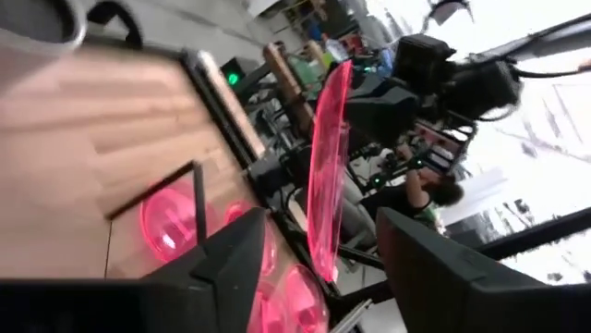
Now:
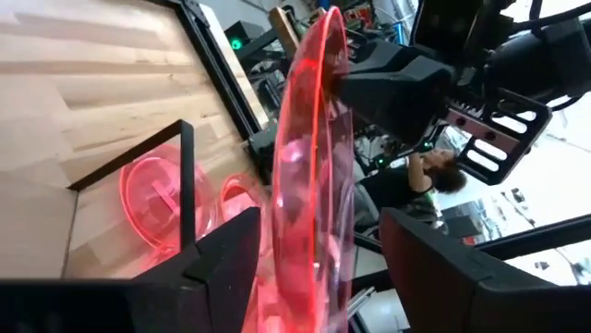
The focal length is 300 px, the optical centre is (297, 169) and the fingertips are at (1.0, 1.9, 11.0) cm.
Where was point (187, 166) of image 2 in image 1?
[200, 196]
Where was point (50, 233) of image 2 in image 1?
[94, 254]
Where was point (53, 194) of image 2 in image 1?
[92, 223]
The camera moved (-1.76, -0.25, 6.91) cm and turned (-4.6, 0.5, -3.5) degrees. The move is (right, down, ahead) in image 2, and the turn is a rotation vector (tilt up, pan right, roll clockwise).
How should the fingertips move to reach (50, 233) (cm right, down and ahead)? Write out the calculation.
Same point in image 1: (94, 254)
Lens distortion: small
Corrected for the turn = (94, 254) rotated by (4.6, -0.5, 3.5) degrees = (90, 217)
Disparity in x = 90 - 50 = 40 px
Pixels from centre = 90 - 297 = -207 px
Depth = (focal length × move right - pixels from centre × move ahead) / disparity = (300 × (-1.76) - (-207) × 6.91) / 40 = (-528 - (-1430.37)) / 40 = 902.37 / 40 = 22.6 cm
Right of the camera ≈ -18.9 cm
Down from the camera ≈ 4.9 cm
From the fingertips = (right, down, depth) - fingertips = (-18.9, 4.9, 22.6) - (1.0, 1.9, 11.0) = (-19.9, 3.0, 11.6) cm
Between the fingers? no
